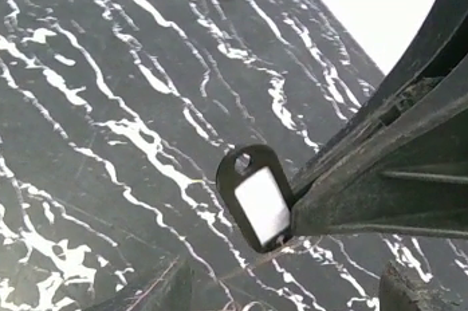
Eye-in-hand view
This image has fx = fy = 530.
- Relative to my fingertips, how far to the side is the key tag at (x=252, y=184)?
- Left by 0.4 inches.
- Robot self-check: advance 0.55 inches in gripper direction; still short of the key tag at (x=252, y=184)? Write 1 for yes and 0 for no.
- 1
